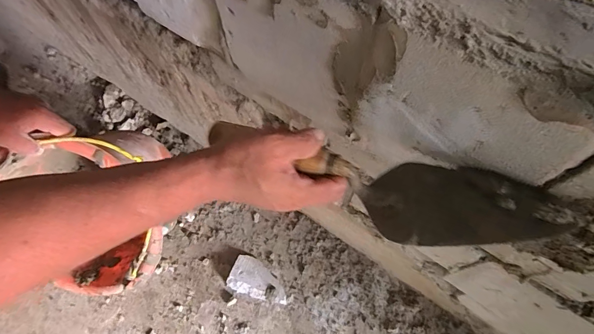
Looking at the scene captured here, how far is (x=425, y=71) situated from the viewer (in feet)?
0.90

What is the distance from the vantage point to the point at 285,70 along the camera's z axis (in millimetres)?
401

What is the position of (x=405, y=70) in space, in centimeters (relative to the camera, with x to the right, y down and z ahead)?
(8.7, -7.7, 28.4)

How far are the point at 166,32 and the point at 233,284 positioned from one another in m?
0.56

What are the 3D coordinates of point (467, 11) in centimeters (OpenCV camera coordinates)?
(12.2, -11.2, 25.6)

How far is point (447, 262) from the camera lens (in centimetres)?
57.2

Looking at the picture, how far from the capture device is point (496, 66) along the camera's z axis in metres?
0.24

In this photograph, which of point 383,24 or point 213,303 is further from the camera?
point 213,303

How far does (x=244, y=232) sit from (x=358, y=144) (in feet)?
1.82

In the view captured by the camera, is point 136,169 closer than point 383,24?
No

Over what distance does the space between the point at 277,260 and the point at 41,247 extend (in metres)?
0.65

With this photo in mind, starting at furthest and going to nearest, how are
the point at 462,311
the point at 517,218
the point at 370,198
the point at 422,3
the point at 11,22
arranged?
the point at 11,22 → the point at 462,311 → the point at 370,198 → the point at 517,218 → the point at 422,3

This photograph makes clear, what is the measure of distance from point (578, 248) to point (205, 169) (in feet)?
1.10

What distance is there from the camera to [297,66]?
379 mm

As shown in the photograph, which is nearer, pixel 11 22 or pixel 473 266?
pixel 473 266

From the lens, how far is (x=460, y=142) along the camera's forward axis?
0.31 meters

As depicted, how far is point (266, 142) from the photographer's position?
11.48 inches

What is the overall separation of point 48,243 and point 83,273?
43.1 centimetres

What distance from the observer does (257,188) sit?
0.30 metres

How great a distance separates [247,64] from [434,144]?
0.25 meters

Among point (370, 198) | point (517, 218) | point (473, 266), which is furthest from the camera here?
point (473, 266)

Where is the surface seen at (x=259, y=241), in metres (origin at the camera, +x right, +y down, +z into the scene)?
(-0.094, 0.187, 0.892)

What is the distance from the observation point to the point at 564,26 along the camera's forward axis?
0.818 ft
